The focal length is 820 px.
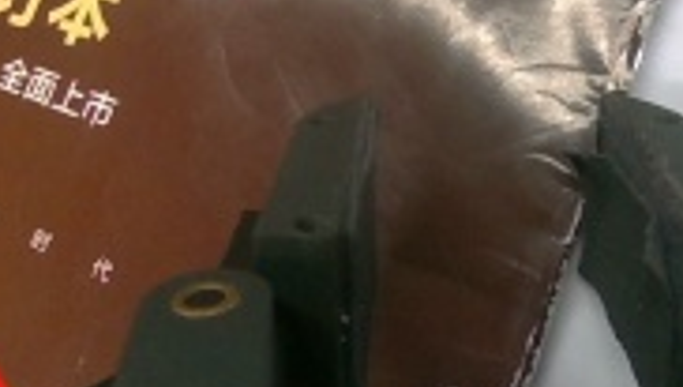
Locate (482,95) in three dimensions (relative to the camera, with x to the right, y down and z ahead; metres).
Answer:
(0.021, -0.014, 0.117)

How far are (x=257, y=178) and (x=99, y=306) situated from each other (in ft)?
0.097

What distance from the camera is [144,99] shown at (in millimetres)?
139

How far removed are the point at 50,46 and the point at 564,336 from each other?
0.328 feet

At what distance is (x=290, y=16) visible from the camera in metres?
0.131

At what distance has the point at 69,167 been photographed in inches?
5.58

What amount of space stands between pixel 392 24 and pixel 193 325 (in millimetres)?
71

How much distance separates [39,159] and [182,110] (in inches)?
1.09

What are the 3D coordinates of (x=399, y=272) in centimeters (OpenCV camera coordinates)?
(0.8, 1.0, 10.5)

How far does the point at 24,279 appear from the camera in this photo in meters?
0.141

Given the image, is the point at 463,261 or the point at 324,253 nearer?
the point at 324,253

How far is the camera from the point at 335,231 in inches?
2.80

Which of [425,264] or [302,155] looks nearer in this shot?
[302,155]

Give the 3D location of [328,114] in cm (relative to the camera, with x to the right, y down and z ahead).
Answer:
(-0.1, -0.9, 9.4)

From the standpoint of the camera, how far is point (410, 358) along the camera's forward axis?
11.1 centimetres

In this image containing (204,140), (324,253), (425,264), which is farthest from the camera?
(204,140)

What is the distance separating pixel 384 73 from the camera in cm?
12.3

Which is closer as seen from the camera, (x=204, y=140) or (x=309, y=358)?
(x=309, y=358)

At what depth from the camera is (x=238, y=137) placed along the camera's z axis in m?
0.118

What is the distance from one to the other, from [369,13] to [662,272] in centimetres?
6.6

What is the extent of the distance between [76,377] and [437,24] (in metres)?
0.071

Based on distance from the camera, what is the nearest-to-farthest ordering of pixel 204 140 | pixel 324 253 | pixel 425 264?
pixel 324 253, pixel 425 264, pixel 204 140

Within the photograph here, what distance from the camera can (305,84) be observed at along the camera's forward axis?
11.8cm
